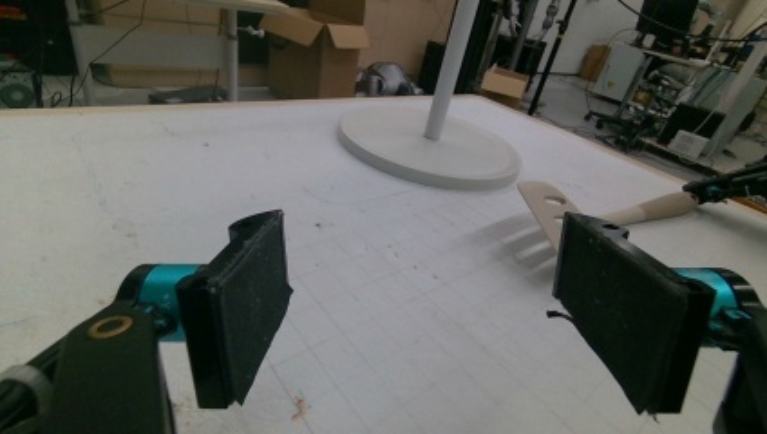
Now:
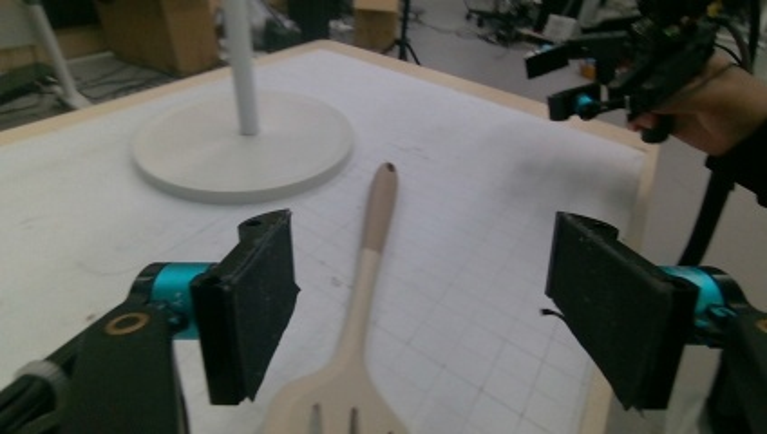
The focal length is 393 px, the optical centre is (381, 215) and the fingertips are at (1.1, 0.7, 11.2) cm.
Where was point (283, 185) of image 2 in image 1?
[465, 178]
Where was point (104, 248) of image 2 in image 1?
[323, 185]
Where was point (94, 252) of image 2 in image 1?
[317, 185]
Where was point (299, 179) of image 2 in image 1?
[478, 178]
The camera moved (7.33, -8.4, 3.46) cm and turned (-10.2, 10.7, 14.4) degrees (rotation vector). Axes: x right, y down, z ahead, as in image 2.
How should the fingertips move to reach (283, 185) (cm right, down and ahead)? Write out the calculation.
Same point in image 1: (465, 178)
Lens distortion: small
Corrected for the turn = (465, 178) rotated by (10.2, -10.7, -14.4) degrees = (372, 96)
Shift in x = 372 - 283 = 89 px
Pixels from centre = 372 - 381 = -9 px
Depth = (focal length * move right - pixels from centre * move ahead) / shift = (393 * 7.33 - (-9) * 3.46) / 89 = (2880.69 - (-31.14)) / 89 = 2911.83 / 89 = 32.7 cm
Right of the camera = (x - centre x) * depth / focal length = (283 - 381) * 32.7 / 393 = -8.2 cm
Down from the camera = (y - centre y) * depth / focal length = (185 - 215) * 32.7 / 393 = -2.5 cm
From the fingertips = (right, down, depth) - fingertips = (-8.2, -2.5, 32.7) - (1.1, 0.7, 11.2) = (-9.3, -3.2, 21.5) cm
If I closed now, would that point be between the fingertips? no
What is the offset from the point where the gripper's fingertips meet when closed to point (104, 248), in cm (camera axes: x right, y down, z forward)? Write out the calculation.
Same point in image 1: (323, 185)
Lens distortion: small
Corrected for the turn = (323, 185) rotated by (10.2, -10.7, -14.4) degrees = (227, 137)
Shift in x = 227 - 104 = 123 px
Pixels from centre = 227 - 381 = -154 px
Depth = (focal length * move right - pixels from centre * move ahead) / shift = (393 * 7.33 - (-154) * 3.46) / 123 = (2880.69 - (-532.84)) / 123 = 3413.53 / 123 = 27.8 cm
Right of the camera ≈ -19.9 cm
Down from the camera ≈ 2.4 cm
From the fingertips = (right, down, depth) - fingertips = (-19.9, 2.4, 27.8) - (1.1, 0.7, 11.2) = (-21.0, 1.7, 16.6) cm
If I closed now, would that point be between the fingertips? no
